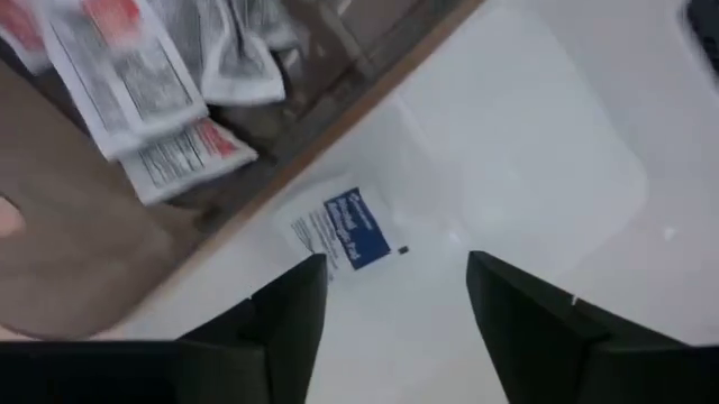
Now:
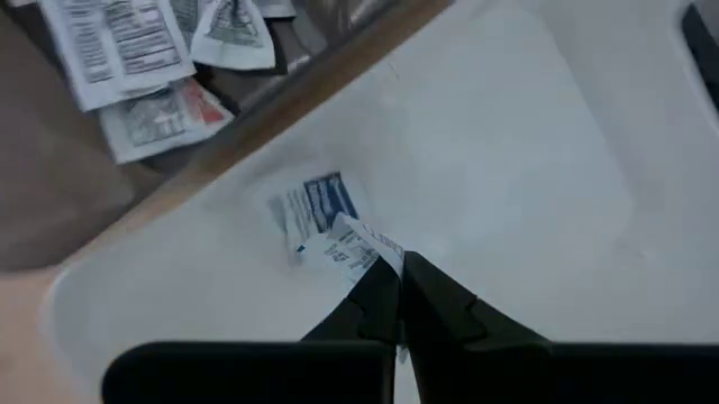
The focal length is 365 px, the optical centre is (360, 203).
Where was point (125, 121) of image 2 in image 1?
[145, 165]
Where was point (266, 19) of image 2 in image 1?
[272, 51]
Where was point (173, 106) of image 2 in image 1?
[189, 145]
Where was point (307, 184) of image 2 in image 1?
[327, 203]
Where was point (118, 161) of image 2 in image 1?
[144, 203]
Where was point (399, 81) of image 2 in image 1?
[407, 94]
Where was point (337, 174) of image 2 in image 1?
[355, 190]
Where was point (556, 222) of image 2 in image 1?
[575, 214]
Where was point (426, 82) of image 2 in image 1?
[434, 92]
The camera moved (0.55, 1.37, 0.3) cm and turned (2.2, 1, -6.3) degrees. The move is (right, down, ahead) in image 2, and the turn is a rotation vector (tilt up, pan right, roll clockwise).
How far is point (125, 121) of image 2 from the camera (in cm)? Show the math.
Match in image 1: (145, 165)
Lens distortion: small
Corrected for the turn = (145, 165) rotated by (-2.2, -1, 6.3) degrees = (142, 155)
Disparity in y = 155 - 121 = 34 px
Pixels from centre = 155 - 203 = -48 px
Depth = (focal length * move down - pixels from centre * move ahead) / disparity = (365 * 1.37 - (-48) * 0.3) / 34 = (500.05 - (-14.4)) / 34 = 514.45 / 34 = 15.1 cm
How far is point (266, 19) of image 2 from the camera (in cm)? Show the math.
Match in image 1: (272, 51)
Lens distortion: small
Corrected for the turn = (272, 51) rotated by (-2.2, -1, 6.3) degrees = (283, 58)
Disparity in y = 58 - 19 = 39 px
Pixels from centre = 58 - 203 = -145 px
Depth = (focal length * move down - pixels from centre * move ahead) / disparity = (365 * 1.37 - (-145) * 0.3) / 39 = (500.05 - (-43.5)) / 39 = 543.55 / 39 = 13.9 cm
